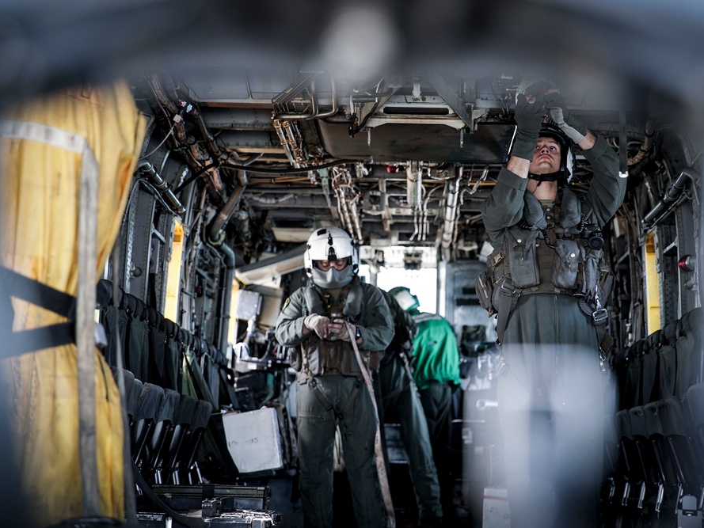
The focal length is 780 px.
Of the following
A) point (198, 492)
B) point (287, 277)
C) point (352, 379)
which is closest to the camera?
point (198, 492)

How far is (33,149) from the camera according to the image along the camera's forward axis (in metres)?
2.03

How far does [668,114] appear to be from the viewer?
2114 mm

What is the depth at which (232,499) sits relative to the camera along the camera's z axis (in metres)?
4.89

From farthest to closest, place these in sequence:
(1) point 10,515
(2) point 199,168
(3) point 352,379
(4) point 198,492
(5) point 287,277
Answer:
(5) point 287,277
(2) point 199,168
(3) point 352,379
(4) point 198,492
(1) point 10,515

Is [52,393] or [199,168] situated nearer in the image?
[52,393]

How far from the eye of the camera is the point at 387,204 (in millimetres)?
9451

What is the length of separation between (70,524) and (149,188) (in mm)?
4931

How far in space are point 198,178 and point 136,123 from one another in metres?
5.66

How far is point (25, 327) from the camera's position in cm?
203

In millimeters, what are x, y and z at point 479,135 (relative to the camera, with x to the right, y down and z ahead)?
(1007, -1013, 6174)

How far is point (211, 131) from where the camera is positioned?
689 cm

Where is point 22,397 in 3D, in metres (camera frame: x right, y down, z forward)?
(-0.84, 0.34, 1.99)

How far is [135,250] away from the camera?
6.51 metres

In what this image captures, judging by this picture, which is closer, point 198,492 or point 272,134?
point 198,492

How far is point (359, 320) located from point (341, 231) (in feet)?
2.56

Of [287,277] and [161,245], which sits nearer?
[161,245]

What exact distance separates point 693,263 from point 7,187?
493cm

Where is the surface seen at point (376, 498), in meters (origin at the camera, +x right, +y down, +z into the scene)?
(0.19, 1.78, 5.95)

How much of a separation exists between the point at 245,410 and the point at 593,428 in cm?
541

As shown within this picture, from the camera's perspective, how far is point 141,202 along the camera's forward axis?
21.8 feet

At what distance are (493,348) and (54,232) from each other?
8710mm

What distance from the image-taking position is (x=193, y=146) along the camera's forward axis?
6.86 metres
